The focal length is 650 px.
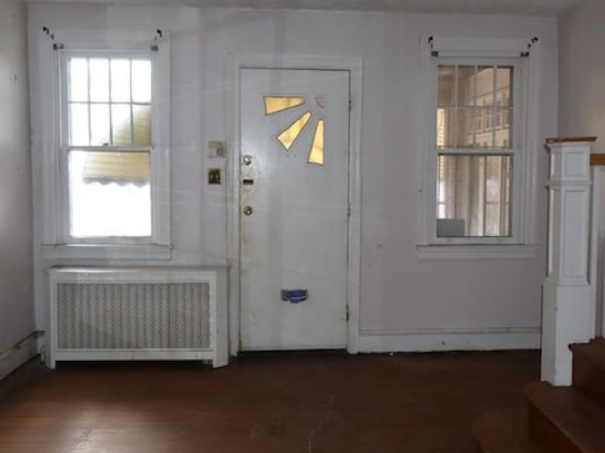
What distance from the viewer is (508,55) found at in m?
4.90

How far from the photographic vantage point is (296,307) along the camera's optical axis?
4.92 meters

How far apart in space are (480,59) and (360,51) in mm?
925

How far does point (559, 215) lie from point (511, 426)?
3.39ft

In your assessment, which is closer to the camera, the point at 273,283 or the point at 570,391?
the point at 570,391

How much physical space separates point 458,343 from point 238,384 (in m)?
1.78

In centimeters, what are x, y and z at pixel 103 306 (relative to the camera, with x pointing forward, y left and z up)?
(460, 139, -56)

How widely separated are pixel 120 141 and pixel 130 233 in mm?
682

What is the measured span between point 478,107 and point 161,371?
3.03 metres

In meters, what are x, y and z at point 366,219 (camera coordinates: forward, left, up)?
(4.92, -0.49, 0.06)

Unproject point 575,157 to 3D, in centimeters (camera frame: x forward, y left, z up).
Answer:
(306, -130, 33)

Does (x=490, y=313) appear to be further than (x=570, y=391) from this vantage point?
Yes

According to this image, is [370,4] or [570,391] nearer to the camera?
[570,391]

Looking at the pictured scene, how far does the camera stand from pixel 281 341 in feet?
16.2

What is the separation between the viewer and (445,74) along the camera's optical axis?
4.93 m

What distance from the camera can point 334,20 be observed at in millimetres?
4815

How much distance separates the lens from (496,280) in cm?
500

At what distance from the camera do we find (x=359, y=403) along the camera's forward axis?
12.7 feet

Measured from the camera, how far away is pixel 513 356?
4.85 m

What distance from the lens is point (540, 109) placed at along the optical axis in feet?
16.1

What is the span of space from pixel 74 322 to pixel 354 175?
2.26 metres
